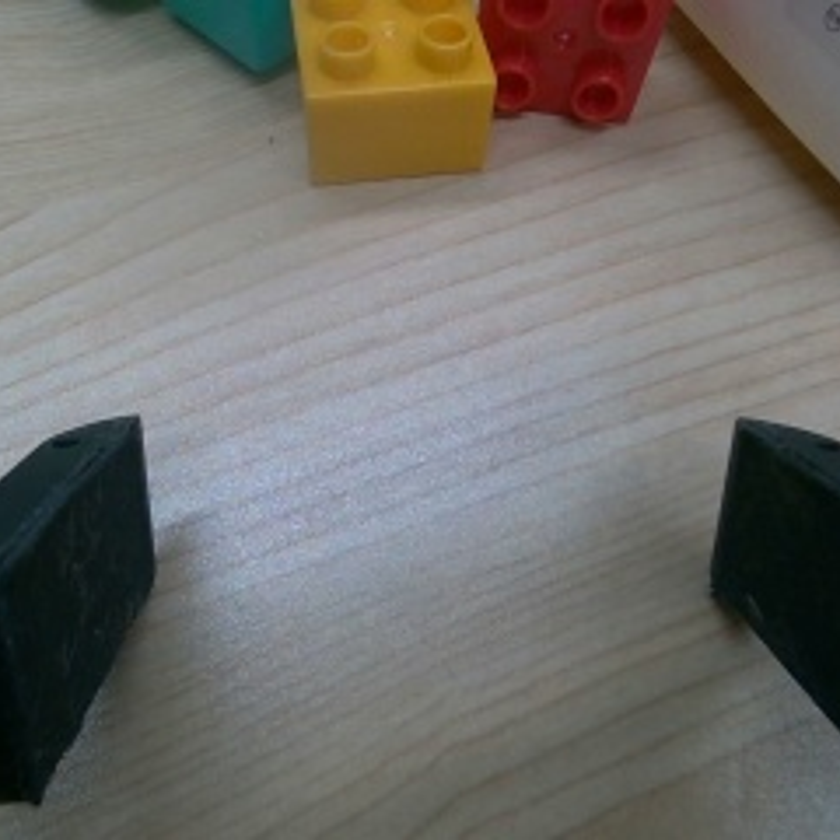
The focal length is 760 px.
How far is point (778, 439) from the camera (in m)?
0.081
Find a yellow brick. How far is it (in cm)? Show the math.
Pixel: (393, 57)
Opposite edges: (306, 91), (491, 91)
Apparent size = 491 - 306 = 185 px
True size ≈ 3.0 cm
Depth = focal length · true size / apparent size = 760 · 3.0 / 185 = 12.3 cm
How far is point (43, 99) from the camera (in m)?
0.148
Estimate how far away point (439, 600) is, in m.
0.101
